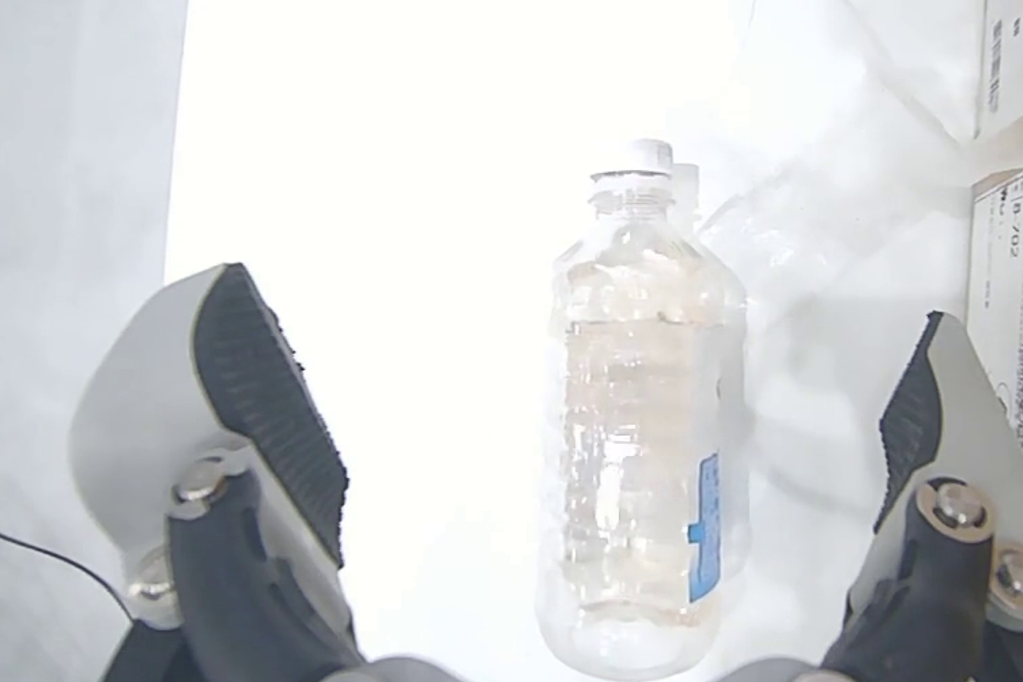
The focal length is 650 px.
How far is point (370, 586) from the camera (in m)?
0.301
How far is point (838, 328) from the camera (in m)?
0.242
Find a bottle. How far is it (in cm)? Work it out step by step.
Location: (603, 478)
Endpoints: (624, 678), (652, 141)
Size in the image = sqrt((652 - 624)^2 + (678 - 141)^2) = 538 px
Real size ≈ 18.8 cm
Depth = focal length * real size / size in the image = 650 * 18.8 / 538 = 22.7 cm
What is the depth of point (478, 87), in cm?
28.0
